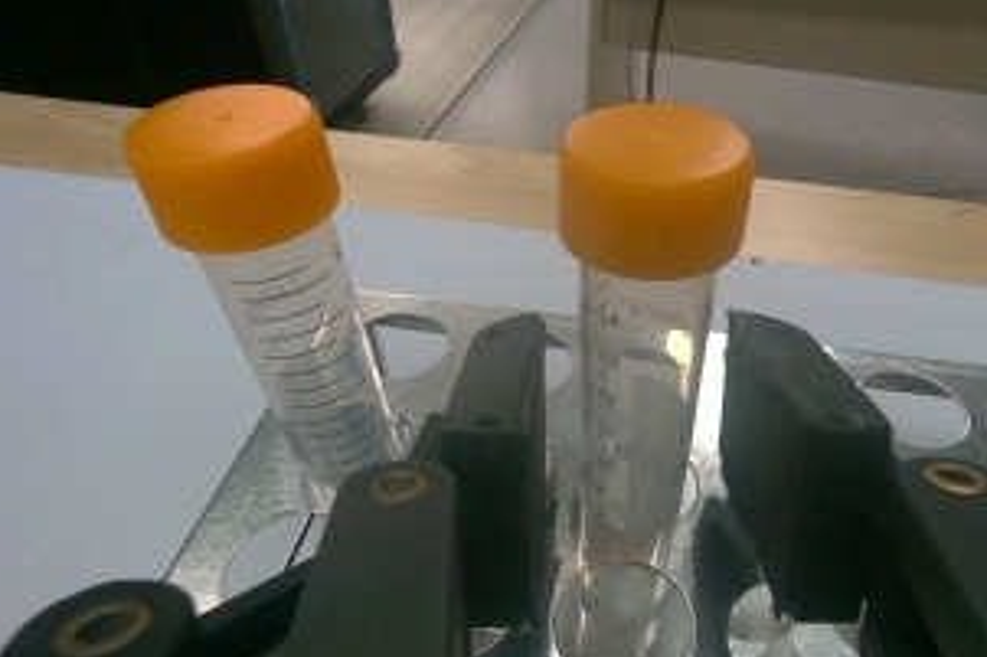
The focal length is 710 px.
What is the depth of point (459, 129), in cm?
181.4
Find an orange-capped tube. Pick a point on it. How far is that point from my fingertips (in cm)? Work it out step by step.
Where the fingertips would meet: pixel (640, 423), depth ≈ 11.2 cm
Orange-capped tube: pixel (655, 158), depth ≈ 7.2 cm
Forward = object depth - fingertip depth = 7.2 - 11.2 = -4.0 cm
Right of the fingertips ≈ -0.2 cm
Down from the fingertips ≈ -2.9 cm
Distance = √(forward² + right² + down²) = √((-4.0)² + (-0.2)² + (-2.9)²) = 4.9 cm
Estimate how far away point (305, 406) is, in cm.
10.0
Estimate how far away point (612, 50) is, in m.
1.38
